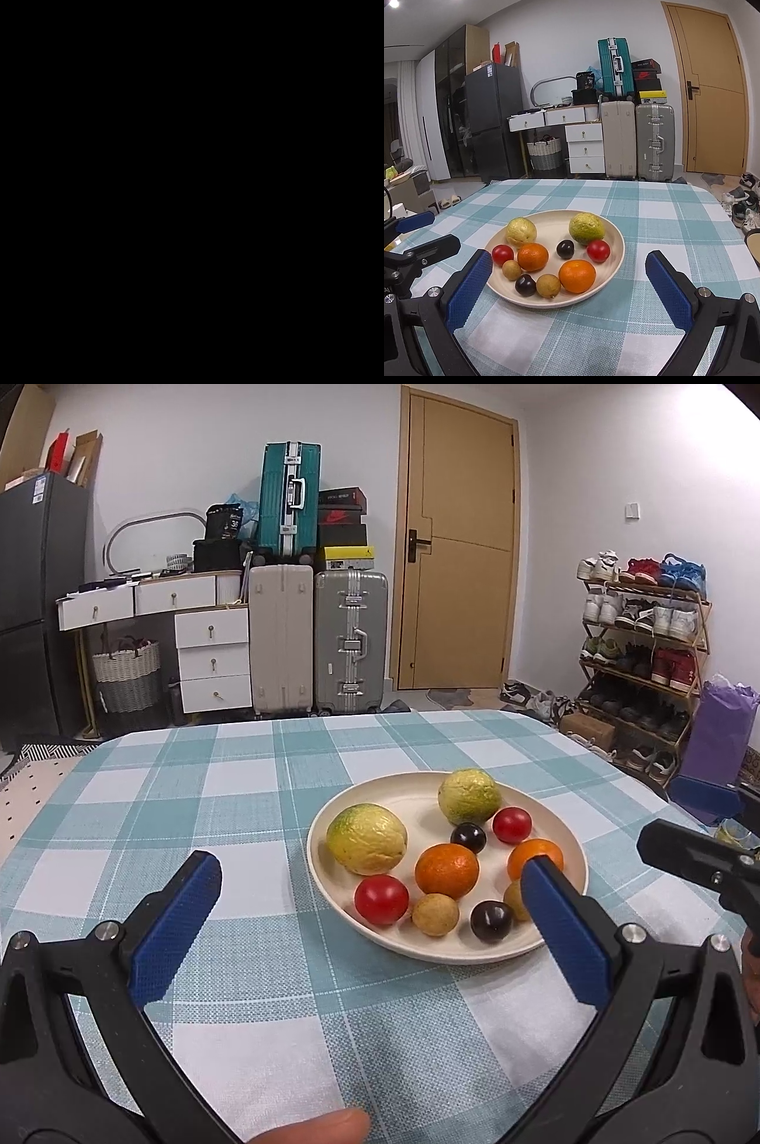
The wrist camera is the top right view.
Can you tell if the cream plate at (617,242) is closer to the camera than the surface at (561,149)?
yep
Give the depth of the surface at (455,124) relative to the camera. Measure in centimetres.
approximately 287.0cm
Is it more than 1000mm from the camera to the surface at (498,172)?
yep
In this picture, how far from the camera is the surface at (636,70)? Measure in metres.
approximately 1.748m
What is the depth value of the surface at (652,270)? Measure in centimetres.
approximately 9.2cm
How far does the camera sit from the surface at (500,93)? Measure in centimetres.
approximately 220.4cm
